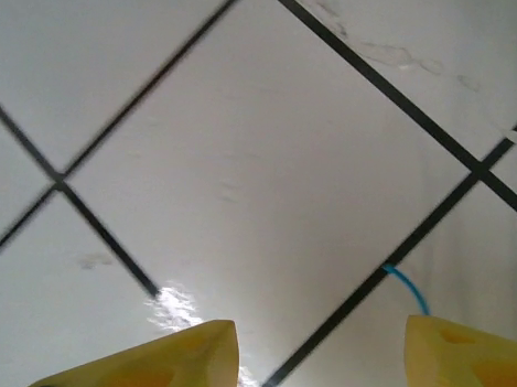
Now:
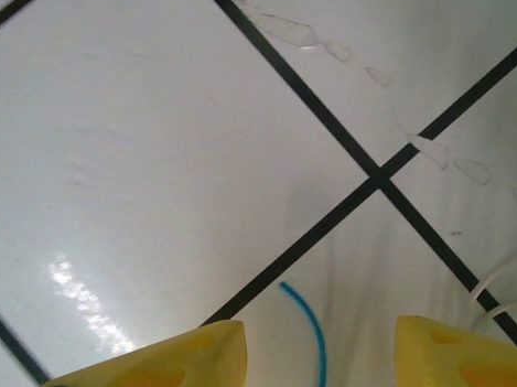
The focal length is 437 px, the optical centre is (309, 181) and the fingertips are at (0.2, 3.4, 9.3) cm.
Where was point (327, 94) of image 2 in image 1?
[426, 103]
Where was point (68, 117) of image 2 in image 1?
[216, 147]
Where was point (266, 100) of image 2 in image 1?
[373, 115]
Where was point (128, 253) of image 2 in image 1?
[271, 254]
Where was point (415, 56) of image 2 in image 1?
[501, 61]
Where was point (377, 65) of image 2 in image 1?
[467, 73]
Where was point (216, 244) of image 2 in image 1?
[341, 242]
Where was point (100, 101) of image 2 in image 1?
[240, 132]
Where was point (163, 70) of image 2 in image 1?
[286, 100]
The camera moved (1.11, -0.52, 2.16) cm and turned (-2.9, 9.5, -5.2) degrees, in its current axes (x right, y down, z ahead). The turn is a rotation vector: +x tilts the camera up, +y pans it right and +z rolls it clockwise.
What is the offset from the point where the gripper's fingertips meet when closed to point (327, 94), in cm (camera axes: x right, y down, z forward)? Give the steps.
Same point in image 1: (426, 103)
Lens distortion: small
With the camera's turn undone = (426, 103) rotated by (2.9, -9.5, 5.2) degrees = (359, 90)
Shift in x = 359 − 327 = 32 px
Pixels from centre = 359 − 309 = 50 px
Depth = (focal length × move right − pixels from centre × move ahead) / shift = (437 × 1.11 − 50 × 2.16) / 32 = (485.07 − 108) / 32 = 377.07 / 32 = 11.8 cm
Right of the camera = (x − centre x) × depth / focal length = (327 − 309) × 11.8 / 437 = 0.5 cm
Down from the camera = (y − centre y) × depth / focal length = (94 − 181) × 11.8 / 437 = -2.3 cm
Offset = (right, down, depth) − fingertips = (0.5, -2.3, 11.8) − (0.2, 3.4, 9.3) = (0.3, -5.7, 2.5) cm
Between the fingers? no
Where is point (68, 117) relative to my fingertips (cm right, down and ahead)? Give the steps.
Same point in image 1: (216, 147)
Lens distortion: small
With the camera's turn undone = (216, 147) rotated by (2.9, -9.5, 5.2) degrees = (141, 110)
Shift in x = 141 − 68 = 73 px
Pixels from centre = 141 − 309 = -168 px
Depth = (focal length × move right − pixels from centre × move ahead) / shift = (437 × 1.11 − (-168) × 2.16) / 73 = (485.07 − (-362.88)) / 73 = 847.95 / 73 = 11.6 cm
Right of the camera = (x − centre x) × depth / focal length = (68 − 309) × 11.6 / 437 = -6.4 cm
Down from the camera = (y − centre y) × depth / focal length = (117 − 181) × 11.6 / 437 = -1.7 cm
Offset = (right, down, depth) − fingertips = (-6.4, -1.7, 11.6) − (0.2, 3.4, 9.3) = (-6.6, -5.1, 2.3) cm
Between the fingers? no
